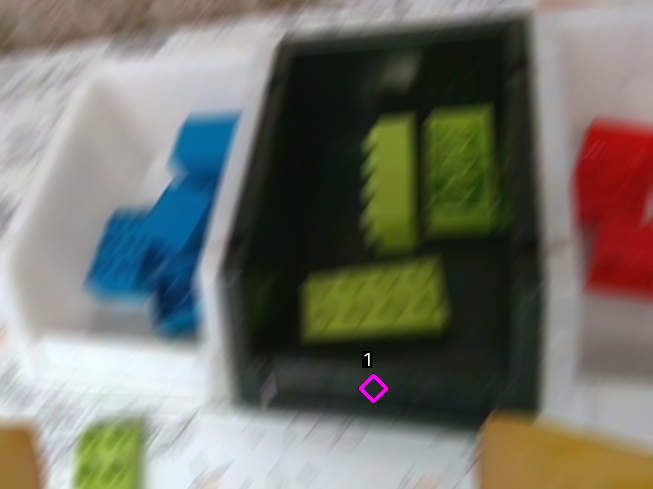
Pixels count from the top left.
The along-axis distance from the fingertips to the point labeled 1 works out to 12.1 centimeters.
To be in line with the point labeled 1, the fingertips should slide 4.8 centimeters to the right.
